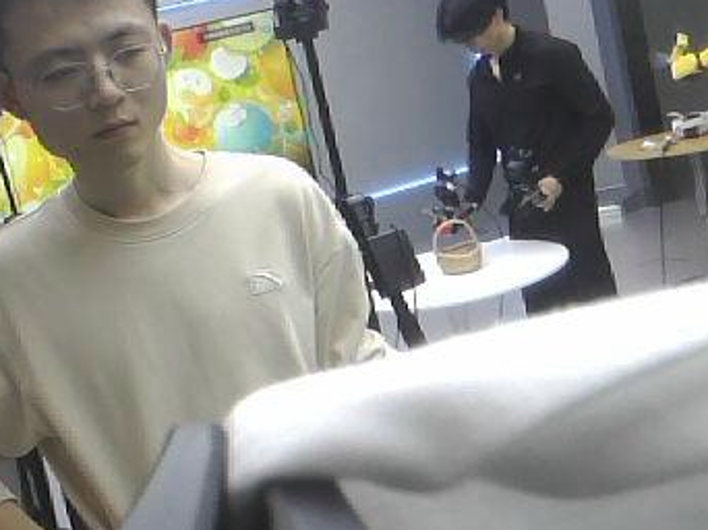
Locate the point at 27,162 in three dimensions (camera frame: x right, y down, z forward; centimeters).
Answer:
(-158.7, -50.0, 484.7)

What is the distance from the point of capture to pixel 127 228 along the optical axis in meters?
1.09

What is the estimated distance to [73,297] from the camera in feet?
3.52

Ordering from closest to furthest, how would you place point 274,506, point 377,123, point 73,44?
1. point 274,506
2. point 73,44
3. point 377,123

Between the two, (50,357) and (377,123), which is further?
(377,123)

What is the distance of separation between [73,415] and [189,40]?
14.058 ft

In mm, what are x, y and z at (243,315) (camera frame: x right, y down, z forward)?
(-118, 55, 1092)

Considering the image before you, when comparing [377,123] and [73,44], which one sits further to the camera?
[377,123]

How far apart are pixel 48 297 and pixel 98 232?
3.44 inches

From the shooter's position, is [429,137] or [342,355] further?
[429,137]

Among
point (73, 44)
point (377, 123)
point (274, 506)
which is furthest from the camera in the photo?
point (377, 123)

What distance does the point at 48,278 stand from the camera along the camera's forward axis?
1.08 meters

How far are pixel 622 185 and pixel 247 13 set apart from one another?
7.103 feet

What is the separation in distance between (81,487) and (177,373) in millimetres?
161

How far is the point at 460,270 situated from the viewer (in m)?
3.07

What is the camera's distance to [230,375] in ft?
3.55

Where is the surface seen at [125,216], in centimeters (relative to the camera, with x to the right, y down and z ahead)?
(-24.9, -5.3, 109.8)

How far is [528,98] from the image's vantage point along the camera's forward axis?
3.23 meters

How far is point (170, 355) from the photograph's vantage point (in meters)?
1.07

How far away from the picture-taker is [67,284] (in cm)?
107.7

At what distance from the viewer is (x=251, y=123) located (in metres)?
5.20

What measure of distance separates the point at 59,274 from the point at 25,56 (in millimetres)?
243

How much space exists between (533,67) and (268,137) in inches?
89.25
